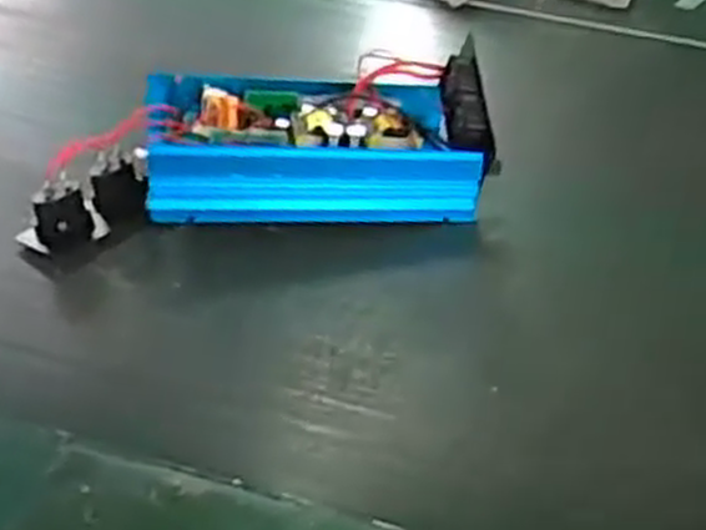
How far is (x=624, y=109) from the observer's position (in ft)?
4.362

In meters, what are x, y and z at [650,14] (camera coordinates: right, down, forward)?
(0.387, -0.325, 1.230)

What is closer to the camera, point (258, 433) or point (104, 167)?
point (258, 433)

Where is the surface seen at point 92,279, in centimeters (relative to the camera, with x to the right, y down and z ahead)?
(-19.3, 1.3, 75.7)

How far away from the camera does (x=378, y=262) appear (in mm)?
760

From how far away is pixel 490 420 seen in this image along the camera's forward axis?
0.697 meters

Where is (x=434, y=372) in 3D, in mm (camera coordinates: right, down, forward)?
(62, 81, 718)

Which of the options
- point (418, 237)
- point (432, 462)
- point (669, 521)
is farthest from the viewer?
point (418, 237)

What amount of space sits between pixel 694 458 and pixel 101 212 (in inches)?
19.42

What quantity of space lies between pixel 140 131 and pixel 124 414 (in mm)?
256

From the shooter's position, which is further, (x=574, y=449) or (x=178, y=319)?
(x=178, y=319)

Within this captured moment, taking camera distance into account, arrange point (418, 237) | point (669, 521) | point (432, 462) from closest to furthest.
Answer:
point (669, 521)
point (432, 462)
point (418, 237)

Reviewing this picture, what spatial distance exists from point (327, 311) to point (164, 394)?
0.135 meters

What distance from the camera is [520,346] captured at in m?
0.705

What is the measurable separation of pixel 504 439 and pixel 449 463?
0.147 feet

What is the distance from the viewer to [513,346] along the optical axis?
2.320 ft

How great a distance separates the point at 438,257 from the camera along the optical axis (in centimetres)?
76.0

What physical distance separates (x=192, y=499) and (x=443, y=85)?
44.0 cm

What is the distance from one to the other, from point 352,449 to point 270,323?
0.375 ft

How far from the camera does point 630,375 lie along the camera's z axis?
65.3cm

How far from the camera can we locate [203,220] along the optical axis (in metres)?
0.769

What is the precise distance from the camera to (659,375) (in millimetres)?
638
